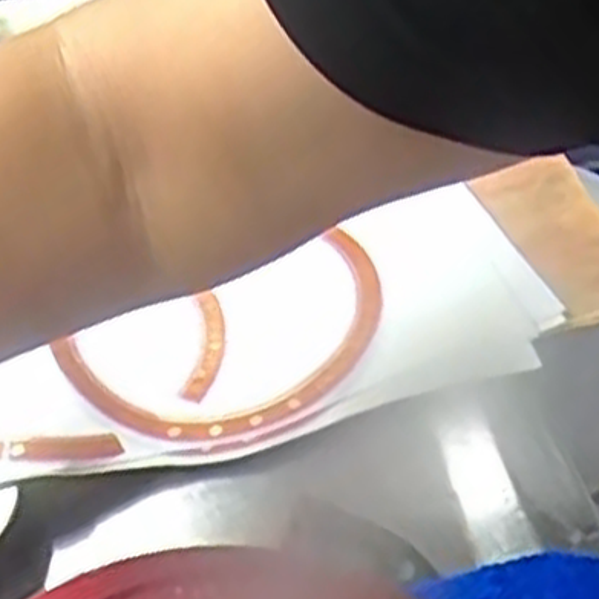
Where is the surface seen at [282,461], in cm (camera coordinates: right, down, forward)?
(-0.6, 6.1, 41.7)

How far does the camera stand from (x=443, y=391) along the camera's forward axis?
42.4 cm

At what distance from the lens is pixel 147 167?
1.022 feet

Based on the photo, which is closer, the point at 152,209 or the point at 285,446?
the point at 152,209

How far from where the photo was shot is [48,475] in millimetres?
400

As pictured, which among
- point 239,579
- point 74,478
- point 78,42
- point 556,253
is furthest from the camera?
point 556,253

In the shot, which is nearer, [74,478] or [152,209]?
[152,209]

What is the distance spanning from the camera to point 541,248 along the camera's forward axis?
0.48 meters

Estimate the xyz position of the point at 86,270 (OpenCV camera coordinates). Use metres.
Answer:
(-0.063, -0.009, 0.325)

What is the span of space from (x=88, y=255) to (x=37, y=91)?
4.9 cm

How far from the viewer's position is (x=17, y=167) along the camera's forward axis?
306 millimetres

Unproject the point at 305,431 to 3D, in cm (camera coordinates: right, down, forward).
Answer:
(0.2, 5.0, 42.4)

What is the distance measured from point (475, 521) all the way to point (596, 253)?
14.5 cm

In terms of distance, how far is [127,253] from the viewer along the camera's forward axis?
12.75 inches

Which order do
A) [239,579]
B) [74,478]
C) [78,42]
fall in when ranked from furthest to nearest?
[74,478], [78,42], [239,579]

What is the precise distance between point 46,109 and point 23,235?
0.04 m

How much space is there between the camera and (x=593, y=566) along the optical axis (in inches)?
11.89

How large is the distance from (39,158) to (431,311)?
18.9 cm

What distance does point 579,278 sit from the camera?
46.4 cm

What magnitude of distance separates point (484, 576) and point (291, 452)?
0.13 metres

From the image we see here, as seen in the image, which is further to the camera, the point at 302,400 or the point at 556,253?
the point at 556,253

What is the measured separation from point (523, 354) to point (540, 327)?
16mm

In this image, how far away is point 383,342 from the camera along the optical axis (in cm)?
44.1
